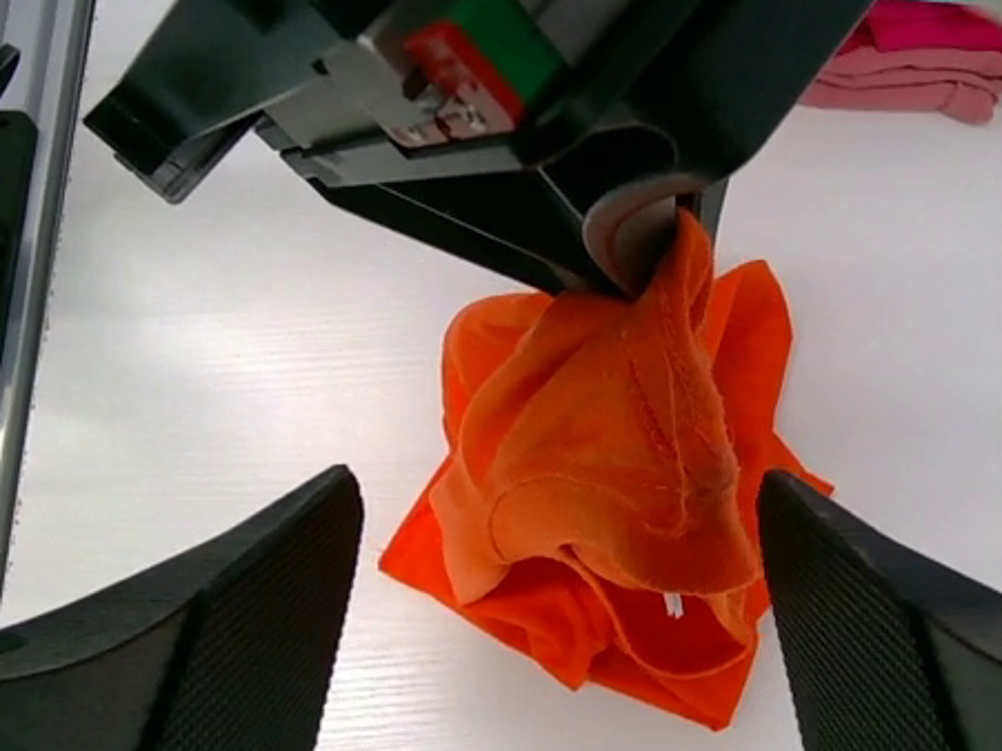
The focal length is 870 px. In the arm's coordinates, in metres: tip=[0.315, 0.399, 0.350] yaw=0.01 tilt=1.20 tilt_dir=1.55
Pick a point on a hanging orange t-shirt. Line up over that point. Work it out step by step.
Hanging orange t-shirt: at (603, 478)
Spot straight below the gripper: (555, 471)
Offset right in the picture ≈ 0.009 m
Offset up in the picture ≈ -0.001 m
Picture right, in the arm's axes = (cos(yaw), sin(yaw)) = (cos(0.01), sin(0.01)) = (1.000, 0.010)
Picture up, in the arm's axes = (-sin(yaw), cos(yaw)) = (-0.010, 1.000)
Move = offset right · picture right + offset up · picture up = 0.009 · (1.000, 0.010) + (-0.001) · (-0.010, 1.000) = (0.009, -0.001) m
Goal = tip + move = (0.315, 0.399) + (0.009, -0.001) = (0.324, 0.398) m
Distance to move = √(0.009² + (-0.001)²) = 0.009 m
Already lined up (within 0.02 m)? 0.009 < 0.02, so yes
